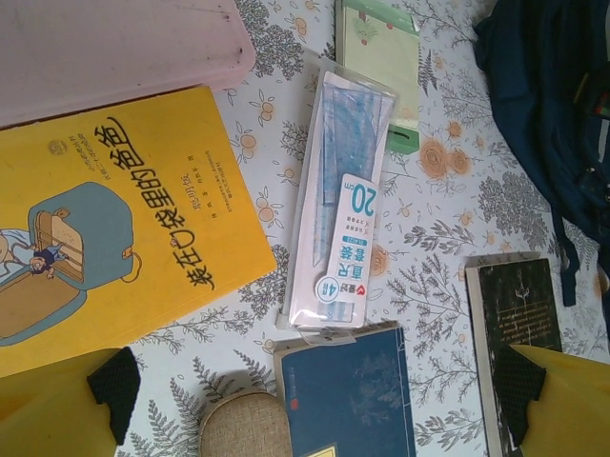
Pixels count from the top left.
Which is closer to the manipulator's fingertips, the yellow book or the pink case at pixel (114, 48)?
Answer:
The yellow book
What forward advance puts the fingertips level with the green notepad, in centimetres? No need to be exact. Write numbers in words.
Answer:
Thirty-three centimetres
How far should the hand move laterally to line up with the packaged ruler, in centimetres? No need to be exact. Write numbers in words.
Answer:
Three centimetres to the right
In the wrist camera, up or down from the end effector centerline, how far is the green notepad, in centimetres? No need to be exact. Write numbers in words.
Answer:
Seven centimetres up
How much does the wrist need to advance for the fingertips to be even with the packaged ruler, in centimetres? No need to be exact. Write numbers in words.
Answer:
Twenty-two centimetres
